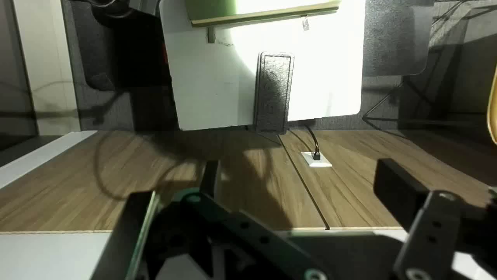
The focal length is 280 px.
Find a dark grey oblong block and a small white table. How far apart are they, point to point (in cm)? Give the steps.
Dark grey oblong block: pixel (274, 93), depth ≈ 44.9 cm
Small white table: pixel (213, 93), depth ≈ 45.5 cm
Offset in the image plane ≈ 9.7 cm
Depth offset = 45.5 - 44.9 = 0.6 cm
Distance = √(offset in the image plane² + depth offset²) = √(9.7² + 0.6²) = 9.7 cm
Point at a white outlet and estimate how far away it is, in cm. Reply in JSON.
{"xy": [319, 164], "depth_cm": 106.5}
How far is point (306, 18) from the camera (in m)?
0.422
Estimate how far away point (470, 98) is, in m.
1.384
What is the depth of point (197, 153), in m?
1.184
